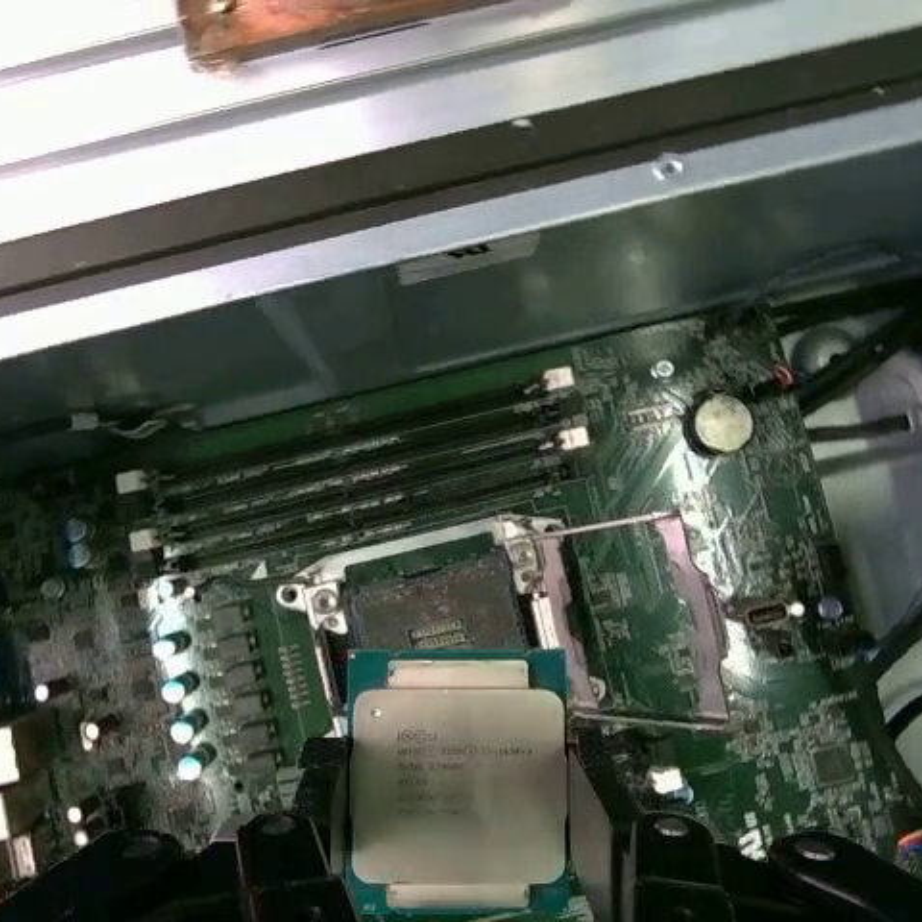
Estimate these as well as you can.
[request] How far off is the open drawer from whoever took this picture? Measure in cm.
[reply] I can't see the open drawer here.
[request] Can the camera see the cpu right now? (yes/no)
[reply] Yes
